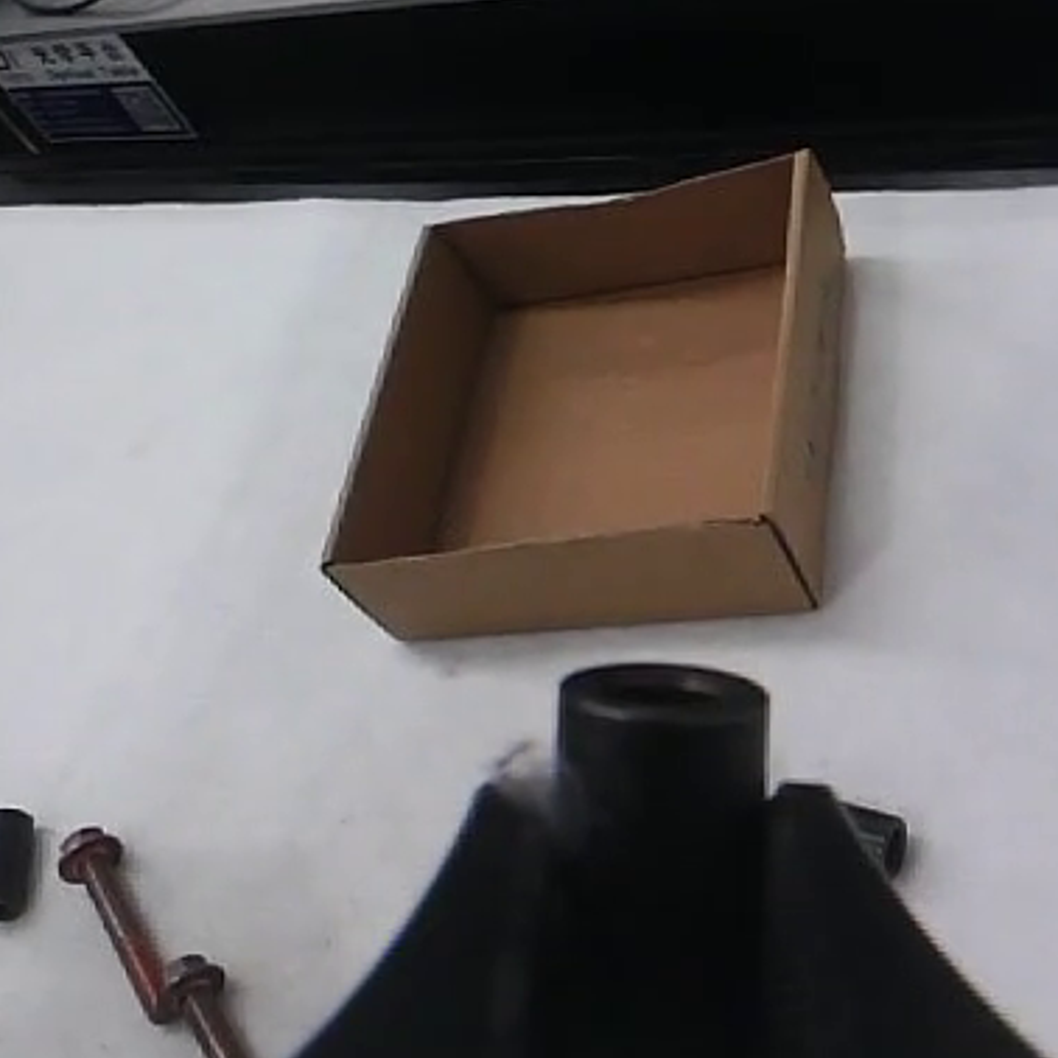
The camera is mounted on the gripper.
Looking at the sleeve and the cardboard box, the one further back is the cardboard box.
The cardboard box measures 15.9 centimeters across.
